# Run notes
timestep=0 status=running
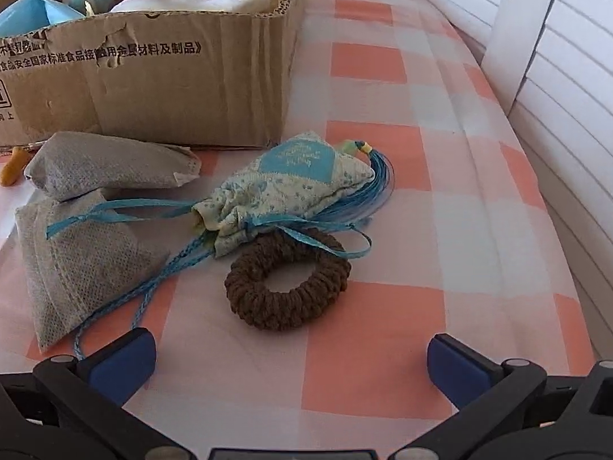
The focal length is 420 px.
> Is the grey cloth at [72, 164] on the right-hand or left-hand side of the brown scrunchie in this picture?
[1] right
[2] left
[2]
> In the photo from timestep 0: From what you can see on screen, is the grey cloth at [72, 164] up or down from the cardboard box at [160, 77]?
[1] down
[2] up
[1]
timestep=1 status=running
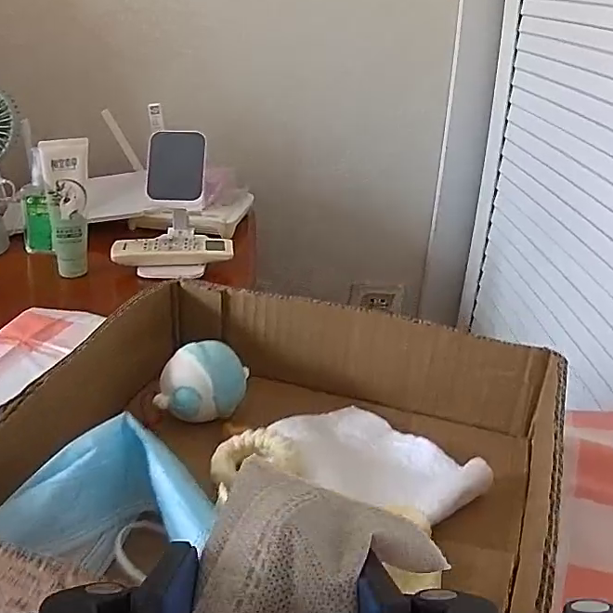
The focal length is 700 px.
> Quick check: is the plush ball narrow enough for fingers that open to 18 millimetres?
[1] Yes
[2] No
[2]
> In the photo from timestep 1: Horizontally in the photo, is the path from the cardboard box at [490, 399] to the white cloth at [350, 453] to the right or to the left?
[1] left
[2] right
[1]
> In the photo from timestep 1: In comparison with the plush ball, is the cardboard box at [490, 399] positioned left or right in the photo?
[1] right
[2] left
[1]
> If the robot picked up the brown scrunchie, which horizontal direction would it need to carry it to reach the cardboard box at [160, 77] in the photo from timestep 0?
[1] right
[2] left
[2]
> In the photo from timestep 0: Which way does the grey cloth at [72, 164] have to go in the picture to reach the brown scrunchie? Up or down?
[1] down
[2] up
[1]
